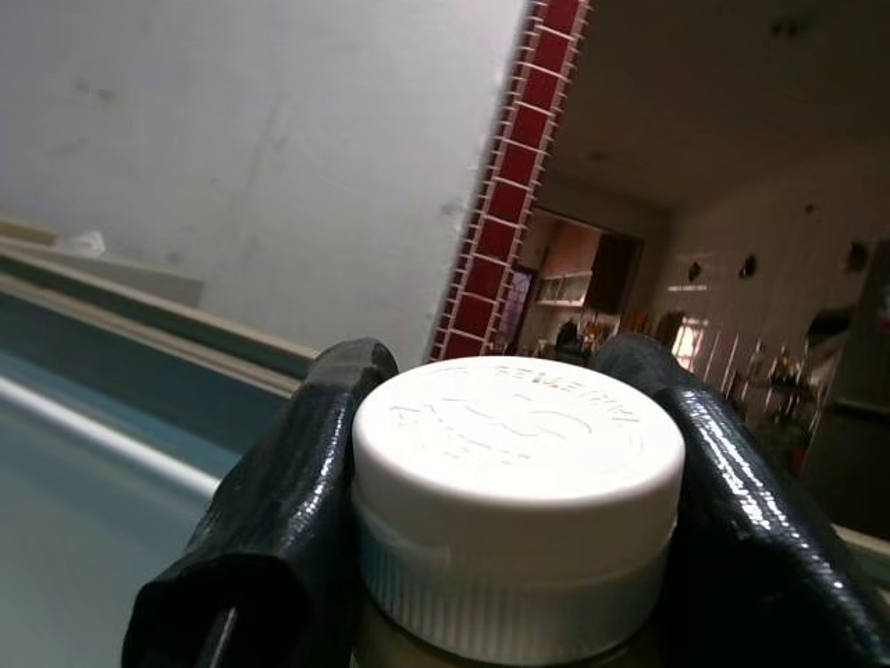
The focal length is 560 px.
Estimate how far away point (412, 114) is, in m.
0.882
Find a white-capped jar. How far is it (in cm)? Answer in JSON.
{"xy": [519, 503], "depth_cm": 5.2}
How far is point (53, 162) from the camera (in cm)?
88.7
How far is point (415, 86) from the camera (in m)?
0.878
